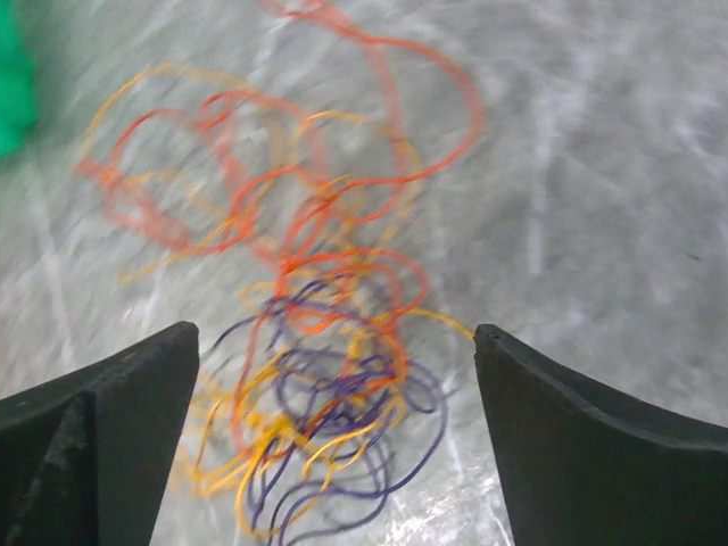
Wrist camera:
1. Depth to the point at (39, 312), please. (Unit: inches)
11.9
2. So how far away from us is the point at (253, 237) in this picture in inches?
10.4
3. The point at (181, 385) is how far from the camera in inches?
5.3
